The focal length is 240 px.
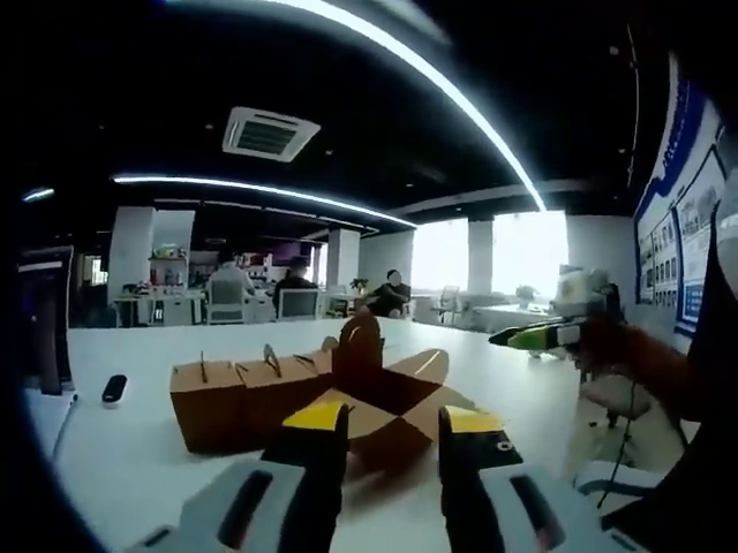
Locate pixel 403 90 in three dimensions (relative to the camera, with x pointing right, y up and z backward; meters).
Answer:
(0.135, 1.807, -1.556)

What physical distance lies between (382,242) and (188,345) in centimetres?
526.9

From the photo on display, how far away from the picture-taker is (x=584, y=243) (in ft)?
9.77

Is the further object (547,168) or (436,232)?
(436,232)

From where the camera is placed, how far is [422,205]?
14.371 feet

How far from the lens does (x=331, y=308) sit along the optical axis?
4.49m

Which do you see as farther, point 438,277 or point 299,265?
point 438,277

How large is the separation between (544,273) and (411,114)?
10.655ft

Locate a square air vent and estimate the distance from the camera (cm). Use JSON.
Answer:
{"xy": [269, 134], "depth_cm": 179.7}

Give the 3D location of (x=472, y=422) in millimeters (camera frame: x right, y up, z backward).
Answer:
(32, -48, -80)

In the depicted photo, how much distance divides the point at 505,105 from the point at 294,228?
202.79 inches

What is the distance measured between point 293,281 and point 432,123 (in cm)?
225.9

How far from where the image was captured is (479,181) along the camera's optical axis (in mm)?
3341

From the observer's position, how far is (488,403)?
376 millimetres

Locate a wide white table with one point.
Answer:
[138, 449]

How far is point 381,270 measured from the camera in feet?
18.43

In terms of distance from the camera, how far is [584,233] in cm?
295.9

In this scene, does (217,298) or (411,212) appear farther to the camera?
(411,212)

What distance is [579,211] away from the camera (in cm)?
293.5
